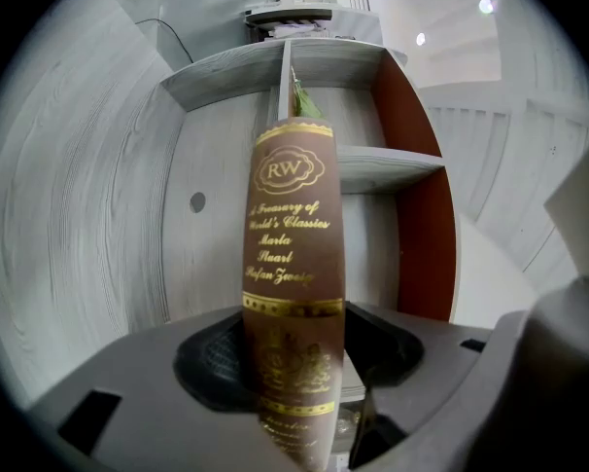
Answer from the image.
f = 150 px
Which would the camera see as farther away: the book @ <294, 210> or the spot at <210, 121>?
The spot at <210, 121>.
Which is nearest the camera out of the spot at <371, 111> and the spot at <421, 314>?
The spot at <421, 314>.
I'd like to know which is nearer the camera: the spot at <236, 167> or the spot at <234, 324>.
The spot at <234, 324>.
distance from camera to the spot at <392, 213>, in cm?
25.7 cm.
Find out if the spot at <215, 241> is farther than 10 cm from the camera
Yes.
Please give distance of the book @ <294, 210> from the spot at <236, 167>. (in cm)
28.9 cm.
